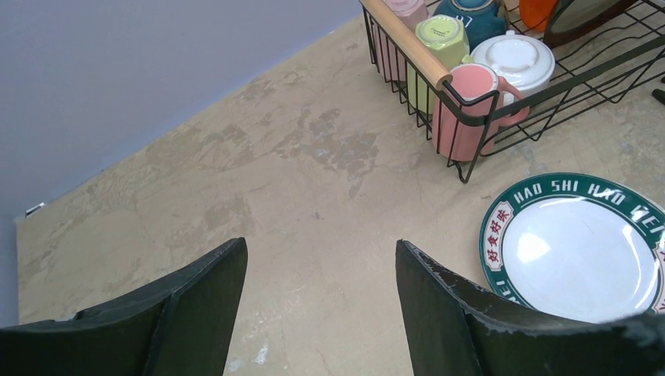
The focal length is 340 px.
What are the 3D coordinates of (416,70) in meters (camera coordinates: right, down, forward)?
(0.080, -0.118, 0.335)

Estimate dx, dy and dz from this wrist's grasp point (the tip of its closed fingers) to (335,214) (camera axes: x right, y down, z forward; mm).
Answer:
(5, 11, 335)

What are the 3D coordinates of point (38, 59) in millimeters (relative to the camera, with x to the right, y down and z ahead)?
(-430, -187, 483)

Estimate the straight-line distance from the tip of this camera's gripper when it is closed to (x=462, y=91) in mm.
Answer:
299

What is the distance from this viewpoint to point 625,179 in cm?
41.5

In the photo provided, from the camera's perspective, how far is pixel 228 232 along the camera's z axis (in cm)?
50.9

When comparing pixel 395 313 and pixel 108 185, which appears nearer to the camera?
pixel 395 313

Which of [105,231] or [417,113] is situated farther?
[105,231]

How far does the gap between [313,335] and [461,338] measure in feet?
1.24

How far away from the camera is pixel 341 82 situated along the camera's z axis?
1.970ft

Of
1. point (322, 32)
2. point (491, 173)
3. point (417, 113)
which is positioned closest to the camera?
point (491, 173)

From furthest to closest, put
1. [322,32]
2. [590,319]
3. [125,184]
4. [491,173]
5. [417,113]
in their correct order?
1. [322,32]
2. [125,184]
3. [417,113]
4. [491,173]
5. [590,319]

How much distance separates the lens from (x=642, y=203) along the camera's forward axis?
1.211 ft

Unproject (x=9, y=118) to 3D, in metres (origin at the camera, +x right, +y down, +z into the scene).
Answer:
(-0.507, -0.110, 0.519)

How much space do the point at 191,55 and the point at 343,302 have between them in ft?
1.58

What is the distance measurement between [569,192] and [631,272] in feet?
0.34

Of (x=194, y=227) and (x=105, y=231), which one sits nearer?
(x=194, y=227)

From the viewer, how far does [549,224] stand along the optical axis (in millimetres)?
397

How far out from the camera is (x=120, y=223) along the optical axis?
0.56 m

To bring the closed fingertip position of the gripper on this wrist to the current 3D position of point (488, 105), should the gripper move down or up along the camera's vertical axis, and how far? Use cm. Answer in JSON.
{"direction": "up", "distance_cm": 11.2}

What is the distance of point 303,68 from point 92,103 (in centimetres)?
36.5

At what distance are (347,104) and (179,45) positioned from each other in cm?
29.8

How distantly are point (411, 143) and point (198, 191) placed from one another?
353 mm

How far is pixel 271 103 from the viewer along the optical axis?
616 mm

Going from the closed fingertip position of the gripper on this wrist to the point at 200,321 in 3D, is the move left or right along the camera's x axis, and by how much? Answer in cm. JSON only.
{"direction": "left", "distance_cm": 3.2}

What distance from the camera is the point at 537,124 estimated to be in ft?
1.56

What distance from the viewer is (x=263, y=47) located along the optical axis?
2.090 feet
